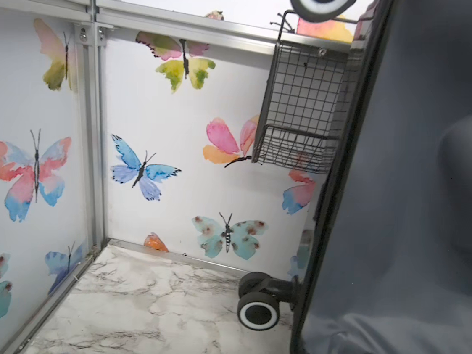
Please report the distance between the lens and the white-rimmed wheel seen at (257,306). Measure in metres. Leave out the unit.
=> 0.36
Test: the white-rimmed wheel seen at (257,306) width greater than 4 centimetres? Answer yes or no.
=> Yes
